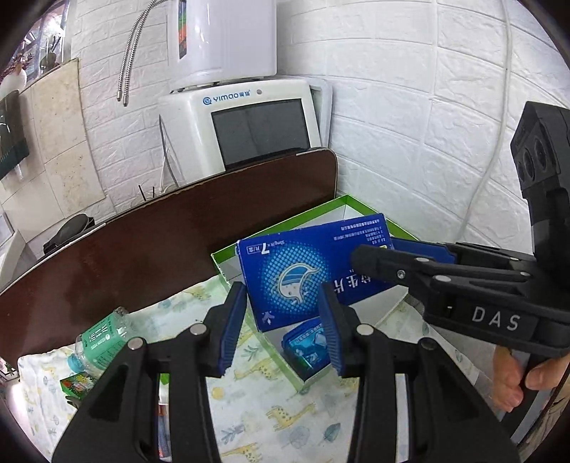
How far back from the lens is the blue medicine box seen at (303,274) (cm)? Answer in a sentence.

The blue medicine box seen at (303,274) has a depth from the camera of 12.0 centimeters.

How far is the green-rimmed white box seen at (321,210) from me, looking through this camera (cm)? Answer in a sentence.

The camera is separated from the green-rimmed white box seen at (321,210) by 37.4 centimeters.

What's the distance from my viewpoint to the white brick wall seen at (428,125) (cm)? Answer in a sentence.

The white brick wall seen at (428,125) is at a depth of 21.9 centimeters.

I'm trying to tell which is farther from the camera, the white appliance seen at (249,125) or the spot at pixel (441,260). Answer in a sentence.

Looking at the white appliance seen at (249,125) and the spot at pixel (441,260), the one further back is the white appliance seen at (249,125).

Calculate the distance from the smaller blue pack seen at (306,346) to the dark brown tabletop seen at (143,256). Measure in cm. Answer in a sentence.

Measured point to point, the smaller blue pack seen at (306,346) and the dark brown tabletop seen at (143,256) are 22.0 centimeters apart.

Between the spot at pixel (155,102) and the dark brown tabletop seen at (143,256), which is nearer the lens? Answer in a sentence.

For the dark brown tabletop seen at (143,256) versus the spot at pixel (155,102), closer to the camera is the dark brown tabletop seen at (143,256).

